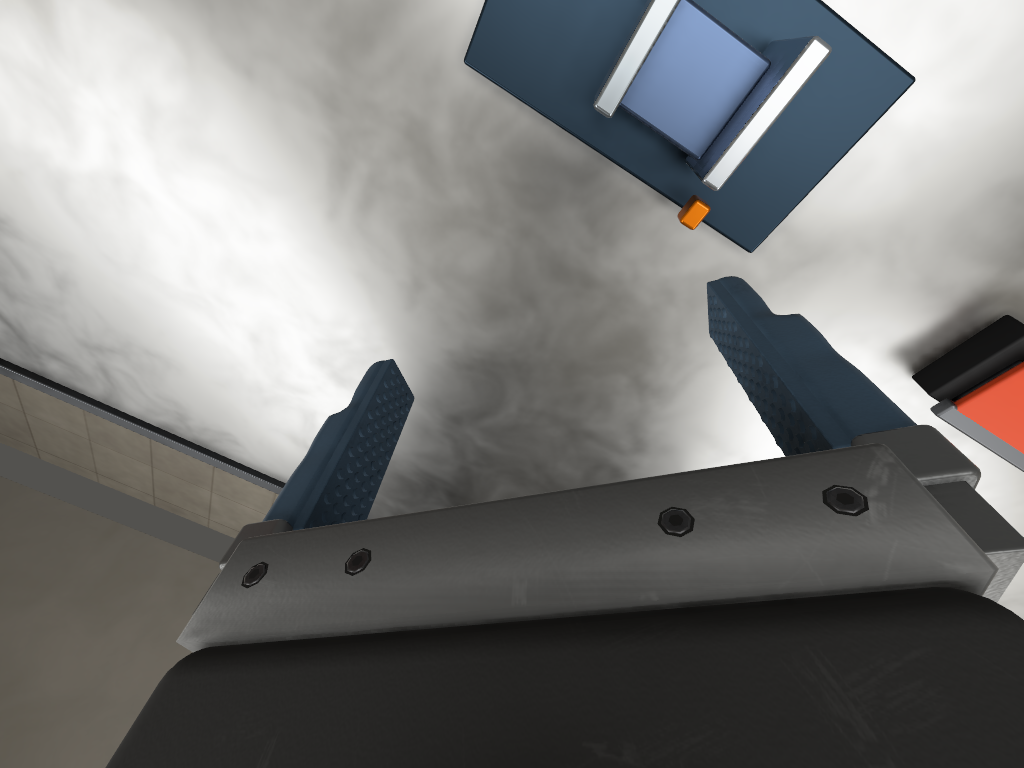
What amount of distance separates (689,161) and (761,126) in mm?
49

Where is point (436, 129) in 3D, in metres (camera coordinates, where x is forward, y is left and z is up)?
(0.260, 0.046, 0.155)

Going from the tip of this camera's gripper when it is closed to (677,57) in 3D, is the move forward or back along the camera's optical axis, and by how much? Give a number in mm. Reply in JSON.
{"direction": "forward", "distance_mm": 36}

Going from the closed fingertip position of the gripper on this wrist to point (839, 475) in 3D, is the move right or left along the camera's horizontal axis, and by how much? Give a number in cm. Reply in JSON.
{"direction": "right", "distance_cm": 3.3}

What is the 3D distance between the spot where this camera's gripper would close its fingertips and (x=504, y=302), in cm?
17.6

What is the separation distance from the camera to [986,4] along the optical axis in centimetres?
19.3

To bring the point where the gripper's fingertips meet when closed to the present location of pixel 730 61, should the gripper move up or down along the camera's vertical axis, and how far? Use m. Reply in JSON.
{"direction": "up", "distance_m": 0.128}

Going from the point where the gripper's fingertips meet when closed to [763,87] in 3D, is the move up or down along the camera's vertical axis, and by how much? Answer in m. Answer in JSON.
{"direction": "up", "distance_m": 0.113}

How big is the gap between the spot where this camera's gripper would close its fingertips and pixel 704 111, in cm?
14.5

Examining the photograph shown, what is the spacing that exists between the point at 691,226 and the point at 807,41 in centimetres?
8.1

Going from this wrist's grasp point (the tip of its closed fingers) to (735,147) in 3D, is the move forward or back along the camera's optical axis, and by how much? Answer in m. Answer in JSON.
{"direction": "forward", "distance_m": 0.033}

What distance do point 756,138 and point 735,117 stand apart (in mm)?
21

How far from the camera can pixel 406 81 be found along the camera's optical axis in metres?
0.247

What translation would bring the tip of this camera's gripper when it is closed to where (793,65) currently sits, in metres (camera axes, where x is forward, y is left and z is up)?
(0.014, -0.099, 0.112)

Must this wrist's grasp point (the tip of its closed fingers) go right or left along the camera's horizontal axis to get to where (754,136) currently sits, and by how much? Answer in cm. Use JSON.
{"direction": "right", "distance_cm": 9.3}

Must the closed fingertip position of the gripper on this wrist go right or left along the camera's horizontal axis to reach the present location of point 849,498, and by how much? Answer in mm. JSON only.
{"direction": "right", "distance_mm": 31}

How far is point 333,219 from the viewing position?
1.000 feet

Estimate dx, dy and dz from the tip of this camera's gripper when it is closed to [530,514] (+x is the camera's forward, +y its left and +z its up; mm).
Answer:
(-86, 9, -34)

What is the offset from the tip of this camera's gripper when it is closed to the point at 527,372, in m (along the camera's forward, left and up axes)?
(0.204, -0.002, -0.004)

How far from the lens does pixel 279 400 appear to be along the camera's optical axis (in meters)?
0.428
